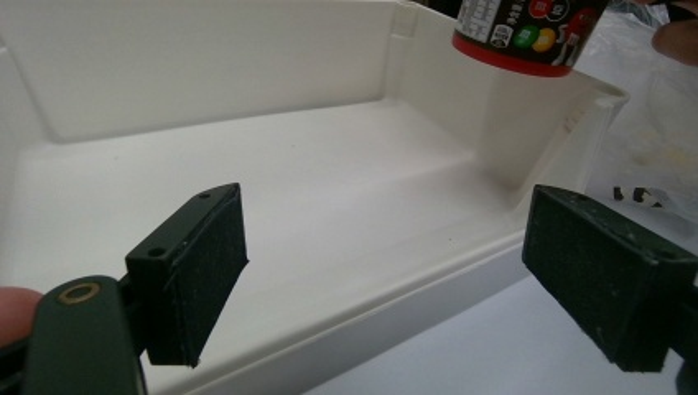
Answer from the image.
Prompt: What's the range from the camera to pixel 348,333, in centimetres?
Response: 13.1 cm

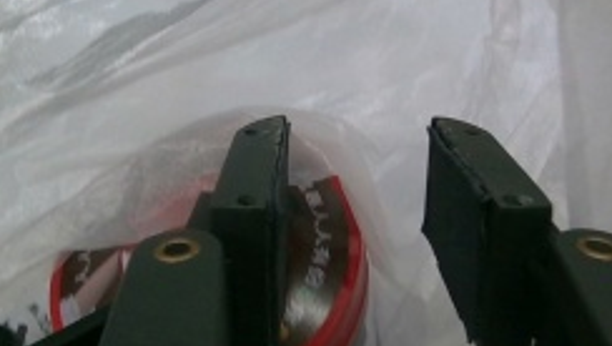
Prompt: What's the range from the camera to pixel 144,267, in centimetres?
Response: 6.8 cm

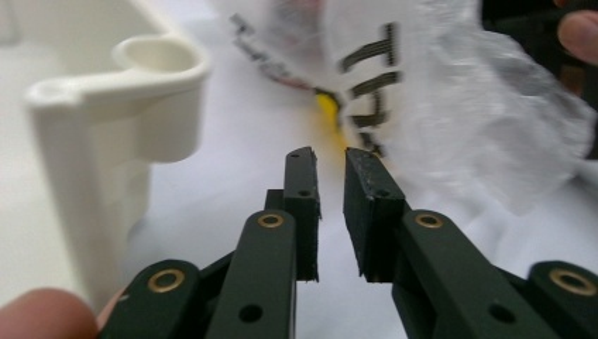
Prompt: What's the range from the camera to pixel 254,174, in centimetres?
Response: 16.4 cm

